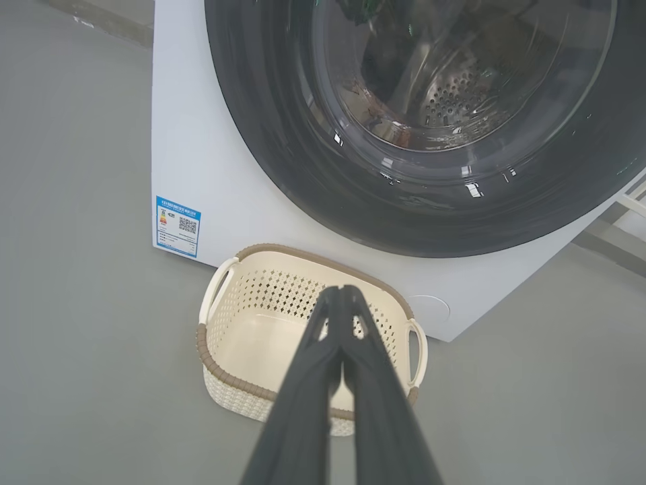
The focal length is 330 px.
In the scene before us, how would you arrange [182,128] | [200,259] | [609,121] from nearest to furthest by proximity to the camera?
1. [609,121]
2. [182,128]
3. [200,259]

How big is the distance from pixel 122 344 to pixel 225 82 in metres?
0.355

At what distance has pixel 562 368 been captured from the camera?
68.3cm

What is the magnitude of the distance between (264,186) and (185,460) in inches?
13.24

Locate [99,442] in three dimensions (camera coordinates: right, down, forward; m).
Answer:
(-0.241, 0.217, 0.368)

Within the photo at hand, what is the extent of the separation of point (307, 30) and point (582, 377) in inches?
34.37

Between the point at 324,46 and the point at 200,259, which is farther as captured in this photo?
the point at 200,259

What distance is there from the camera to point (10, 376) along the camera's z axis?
1.246 feet

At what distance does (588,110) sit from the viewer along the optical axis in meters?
0.301

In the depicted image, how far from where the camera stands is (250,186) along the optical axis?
44.8 centimetres

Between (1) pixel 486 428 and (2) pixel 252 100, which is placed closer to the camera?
(2) pixel 252 100

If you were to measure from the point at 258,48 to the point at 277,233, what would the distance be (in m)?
0.252

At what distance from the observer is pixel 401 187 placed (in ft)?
1.321

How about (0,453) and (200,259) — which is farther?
(200,259)

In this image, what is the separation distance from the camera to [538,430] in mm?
550

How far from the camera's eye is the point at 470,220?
38.6cm

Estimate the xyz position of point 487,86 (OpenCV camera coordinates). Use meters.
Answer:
(0.185, -0.175, 0.346)

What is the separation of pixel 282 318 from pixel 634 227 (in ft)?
4.392

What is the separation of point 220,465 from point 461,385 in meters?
0.404

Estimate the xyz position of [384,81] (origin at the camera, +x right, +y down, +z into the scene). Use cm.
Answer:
(7.1, -18.5, 36.6)

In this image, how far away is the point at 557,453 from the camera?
1.742 feet

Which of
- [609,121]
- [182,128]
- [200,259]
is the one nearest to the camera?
[609,121]

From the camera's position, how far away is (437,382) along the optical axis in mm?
554
